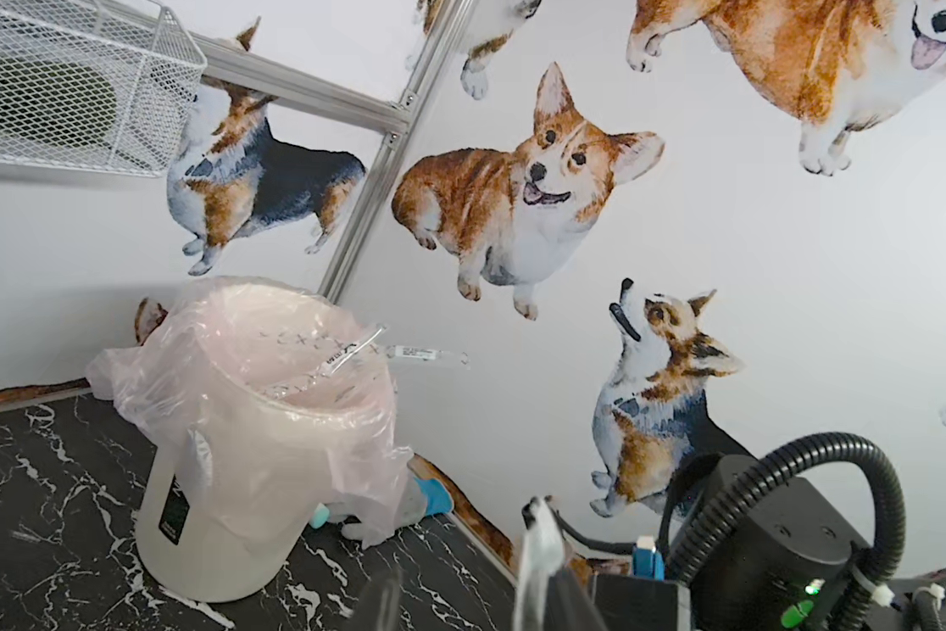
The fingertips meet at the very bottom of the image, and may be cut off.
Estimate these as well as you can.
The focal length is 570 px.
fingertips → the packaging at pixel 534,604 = 2cm
